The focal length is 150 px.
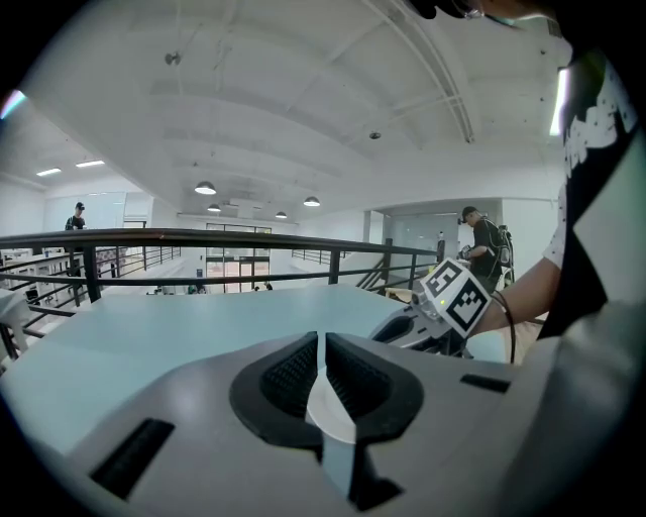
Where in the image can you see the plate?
(333,412)

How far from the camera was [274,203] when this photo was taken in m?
6.421

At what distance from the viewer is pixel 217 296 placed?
54.1cm

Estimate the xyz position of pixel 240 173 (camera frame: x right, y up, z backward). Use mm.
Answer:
(-2757, 2835, -4466)

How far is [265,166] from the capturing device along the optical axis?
4.471 meters

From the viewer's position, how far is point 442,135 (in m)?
2.330

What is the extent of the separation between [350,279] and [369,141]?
3.503 meters

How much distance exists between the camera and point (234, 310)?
450 mm

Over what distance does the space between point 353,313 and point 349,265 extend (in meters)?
2.835

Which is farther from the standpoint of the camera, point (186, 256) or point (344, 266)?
point (186, 256)

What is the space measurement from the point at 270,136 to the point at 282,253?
4508 millimetres

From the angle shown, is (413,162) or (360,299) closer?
(360,299)

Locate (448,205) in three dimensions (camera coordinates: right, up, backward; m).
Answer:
(3.525, 1.420, -3.421)

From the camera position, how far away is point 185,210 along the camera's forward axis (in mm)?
4846

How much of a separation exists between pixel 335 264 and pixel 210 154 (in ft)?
16.625

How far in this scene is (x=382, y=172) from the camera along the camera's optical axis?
395.2cm

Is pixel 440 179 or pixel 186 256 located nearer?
pixel 440 179

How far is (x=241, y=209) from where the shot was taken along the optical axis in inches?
224.87
